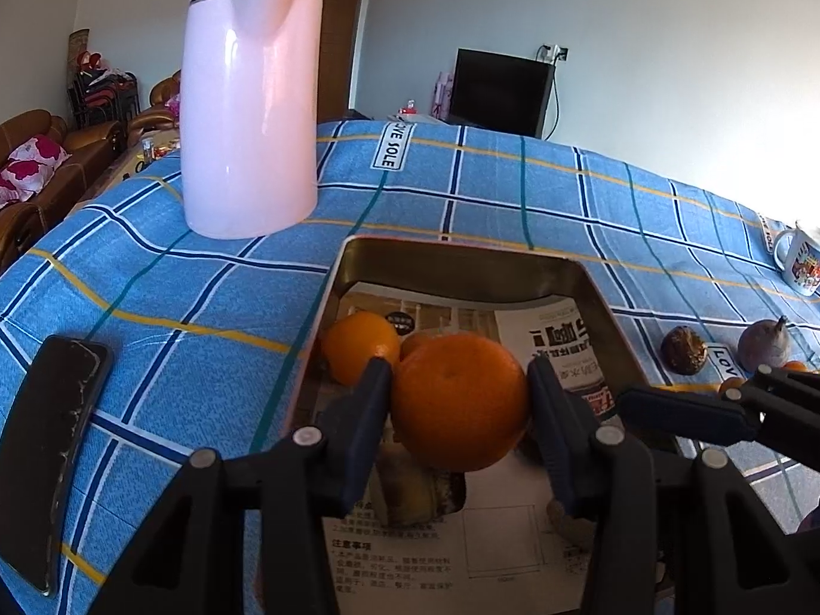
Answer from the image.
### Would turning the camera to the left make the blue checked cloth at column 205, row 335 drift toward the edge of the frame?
no

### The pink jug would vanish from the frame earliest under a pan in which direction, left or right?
right

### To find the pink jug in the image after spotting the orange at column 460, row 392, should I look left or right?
left

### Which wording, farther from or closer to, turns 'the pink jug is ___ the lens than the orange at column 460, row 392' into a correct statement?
farther from

